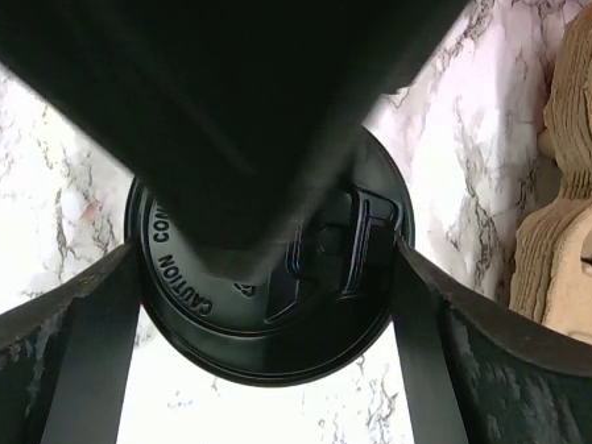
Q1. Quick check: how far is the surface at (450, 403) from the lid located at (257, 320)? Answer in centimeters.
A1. Straight line: 6.4 cm.

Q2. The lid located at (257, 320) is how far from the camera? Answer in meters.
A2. That's 0.147 m.

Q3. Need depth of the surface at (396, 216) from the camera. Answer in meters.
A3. The camera is 0.147 m from the surface at (396, 216).

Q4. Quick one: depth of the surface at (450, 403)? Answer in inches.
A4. It's 3.8 in away.

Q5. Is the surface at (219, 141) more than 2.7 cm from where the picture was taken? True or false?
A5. true

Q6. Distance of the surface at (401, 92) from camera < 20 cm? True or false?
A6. false

